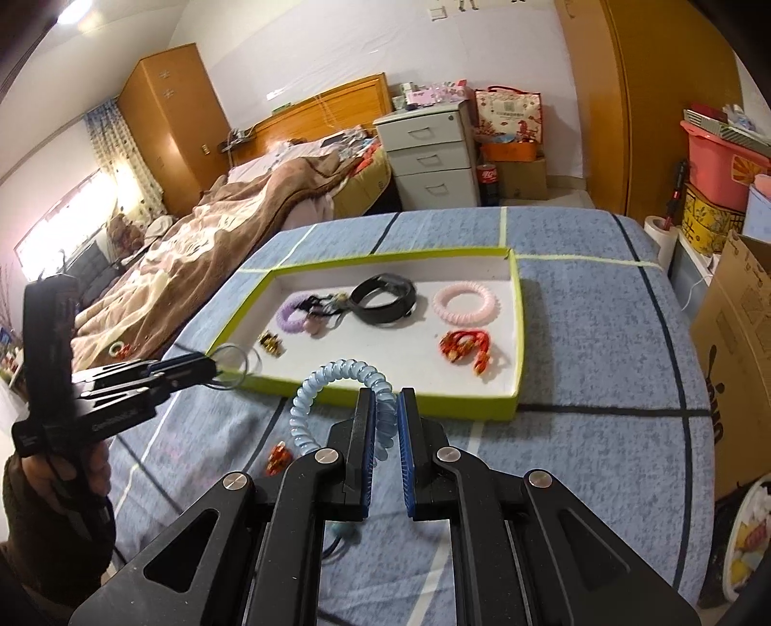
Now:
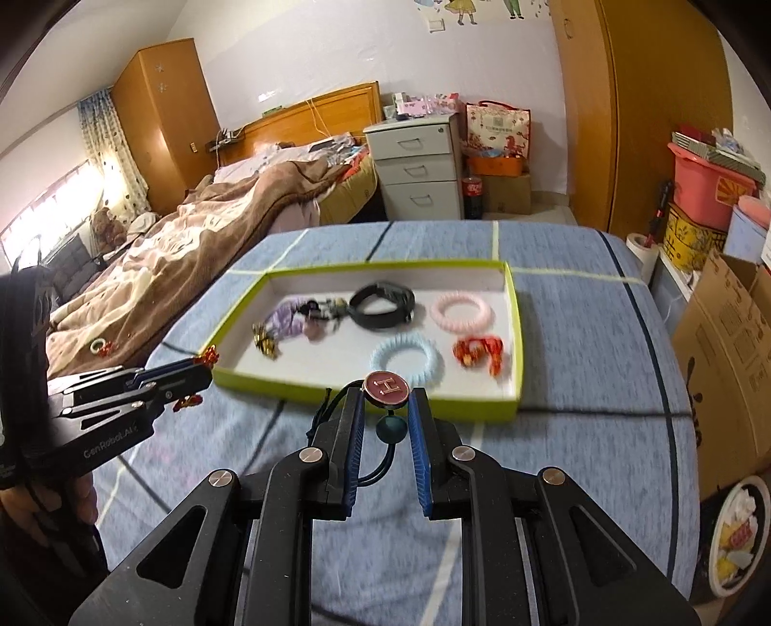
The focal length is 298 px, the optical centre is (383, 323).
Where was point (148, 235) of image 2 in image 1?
[165, 238]
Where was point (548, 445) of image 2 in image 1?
[551, 446]
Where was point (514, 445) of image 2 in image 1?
[515, 445]
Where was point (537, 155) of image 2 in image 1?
[550, 139]
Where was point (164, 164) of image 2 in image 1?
[176, 168]
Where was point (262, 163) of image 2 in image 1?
[275, 160]
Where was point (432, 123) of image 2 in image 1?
[441, 111]
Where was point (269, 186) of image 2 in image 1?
[280, 183]
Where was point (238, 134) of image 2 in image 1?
[249, 133]
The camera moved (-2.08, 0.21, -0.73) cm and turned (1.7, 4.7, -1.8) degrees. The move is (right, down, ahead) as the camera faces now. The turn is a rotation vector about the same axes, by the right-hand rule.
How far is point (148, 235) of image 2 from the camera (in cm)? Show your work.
Same point in image 1: (165, 238)
Lens distortion: too large to triangulate
Estimated depth ≈ 134.4 cm
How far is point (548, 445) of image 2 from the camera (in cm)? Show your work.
Same point in image 1: (551, 446)
Lens distortion: too large to triangulate
Estimated depth ≈ 15.9 cm
